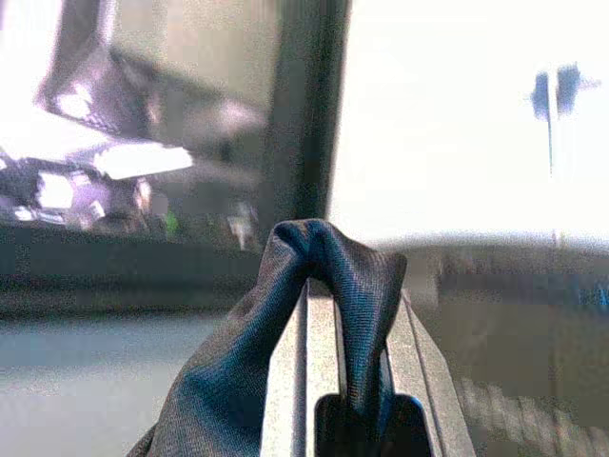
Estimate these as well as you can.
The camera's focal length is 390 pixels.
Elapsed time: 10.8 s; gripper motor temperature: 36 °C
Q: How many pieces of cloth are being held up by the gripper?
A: There is one piece of cloth.
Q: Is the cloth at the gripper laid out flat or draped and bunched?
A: Draped and bunched
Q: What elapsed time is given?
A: The elapsed time given is 10.8 s.
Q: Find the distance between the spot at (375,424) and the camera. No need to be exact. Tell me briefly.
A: It's about 0.07 metres away.
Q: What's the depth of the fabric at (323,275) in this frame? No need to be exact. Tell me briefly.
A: The fabric at (323,275) sits about 0.09 metres away.
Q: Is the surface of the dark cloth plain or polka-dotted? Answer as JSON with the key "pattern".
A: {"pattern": "plain"}
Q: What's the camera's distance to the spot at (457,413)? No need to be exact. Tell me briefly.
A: That's 0.06 metres.
